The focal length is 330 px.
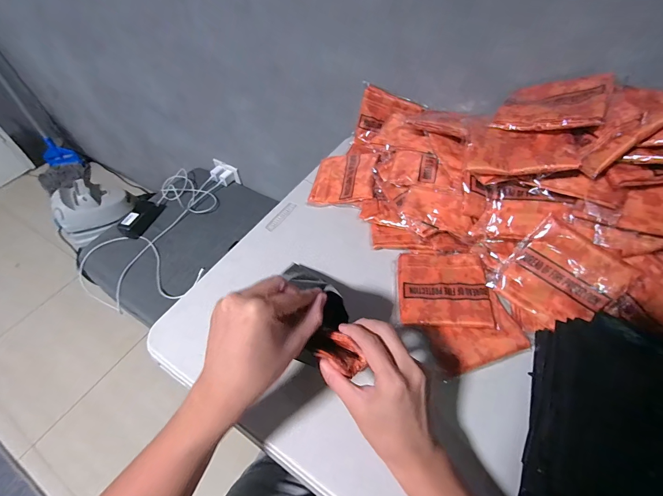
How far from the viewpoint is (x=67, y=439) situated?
1.08 metres

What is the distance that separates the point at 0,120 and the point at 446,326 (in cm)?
269.8

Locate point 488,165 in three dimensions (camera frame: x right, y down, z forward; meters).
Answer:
(0.205, -0.107, 0.425)

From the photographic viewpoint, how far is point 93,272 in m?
1.04

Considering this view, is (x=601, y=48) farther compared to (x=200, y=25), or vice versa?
(x=200, y=25)

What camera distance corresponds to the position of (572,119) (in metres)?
0.40

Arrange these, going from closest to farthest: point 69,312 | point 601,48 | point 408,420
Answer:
point 408,420
point 601,48
point 69,312

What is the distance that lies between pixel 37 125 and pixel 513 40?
99.96 inches

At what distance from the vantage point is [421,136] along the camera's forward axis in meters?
0.57

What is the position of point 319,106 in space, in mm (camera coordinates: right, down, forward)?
(-28, -334, 774)

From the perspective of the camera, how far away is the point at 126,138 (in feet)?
5.16

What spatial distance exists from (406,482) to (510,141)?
425mm

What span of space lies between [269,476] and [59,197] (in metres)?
1.31

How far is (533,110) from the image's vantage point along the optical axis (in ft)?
1.47

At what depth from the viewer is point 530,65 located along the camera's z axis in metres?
0.48

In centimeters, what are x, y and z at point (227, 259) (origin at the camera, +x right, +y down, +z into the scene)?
(-17.1, 1.8, 53.6)

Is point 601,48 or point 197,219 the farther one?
point 197,219

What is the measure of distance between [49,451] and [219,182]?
40.34 inches

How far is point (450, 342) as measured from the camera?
0.43 m

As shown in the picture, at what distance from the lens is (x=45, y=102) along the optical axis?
1.69 metres

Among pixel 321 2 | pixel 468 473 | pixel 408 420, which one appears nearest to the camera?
pixel 408 420

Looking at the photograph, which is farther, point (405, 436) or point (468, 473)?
point (468, 473)

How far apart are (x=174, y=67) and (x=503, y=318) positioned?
1.14 meters
